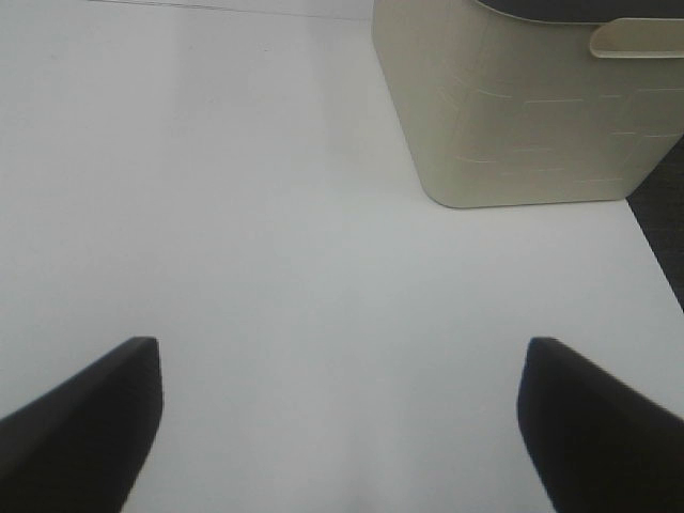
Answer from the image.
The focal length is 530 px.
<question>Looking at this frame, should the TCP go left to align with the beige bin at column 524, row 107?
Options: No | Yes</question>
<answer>No</answer>
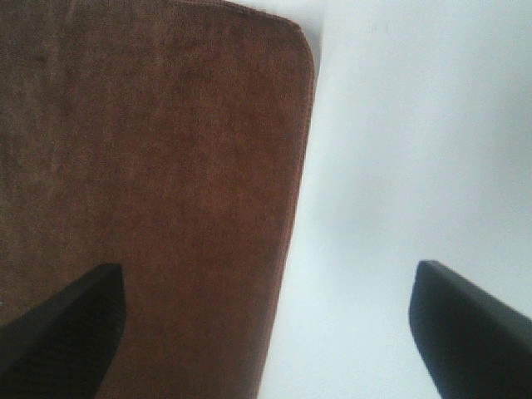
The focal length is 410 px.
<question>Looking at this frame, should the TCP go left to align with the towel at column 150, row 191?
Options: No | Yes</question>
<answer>Yes</answer>
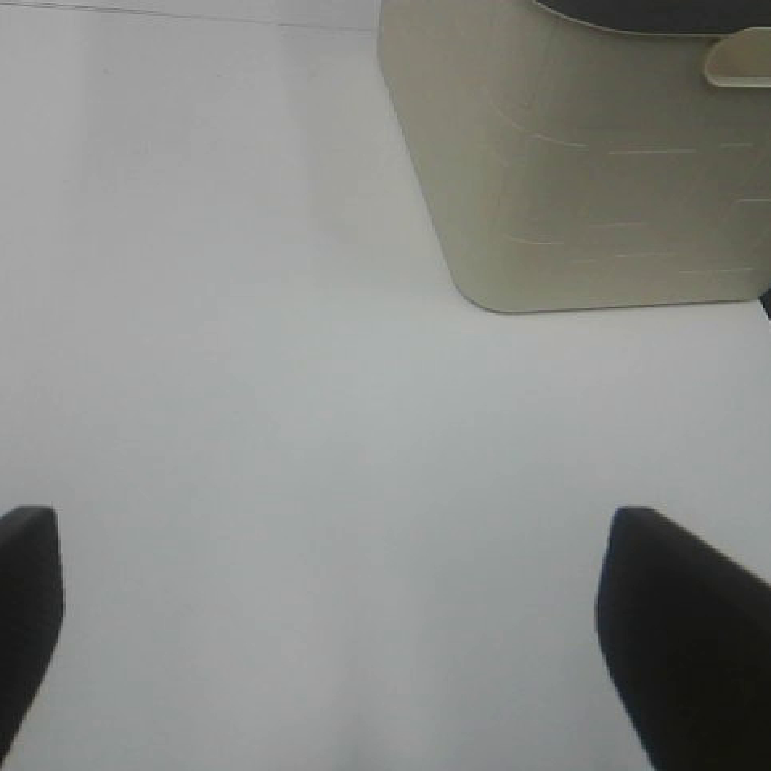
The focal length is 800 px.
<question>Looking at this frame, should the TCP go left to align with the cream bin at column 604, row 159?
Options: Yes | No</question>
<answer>No</answer>
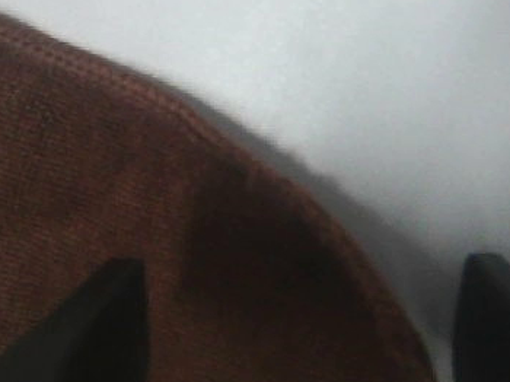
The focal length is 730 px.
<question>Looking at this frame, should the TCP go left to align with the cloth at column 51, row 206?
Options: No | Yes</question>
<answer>Yes</answer>
